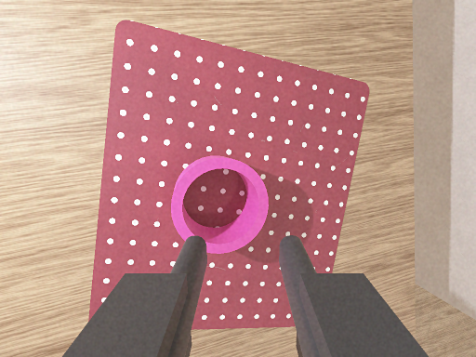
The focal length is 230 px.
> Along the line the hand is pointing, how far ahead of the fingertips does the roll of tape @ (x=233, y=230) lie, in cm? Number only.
13.1
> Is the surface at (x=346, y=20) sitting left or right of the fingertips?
right
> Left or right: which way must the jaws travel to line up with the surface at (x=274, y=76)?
right
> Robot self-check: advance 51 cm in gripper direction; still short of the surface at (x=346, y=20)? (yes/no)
No.
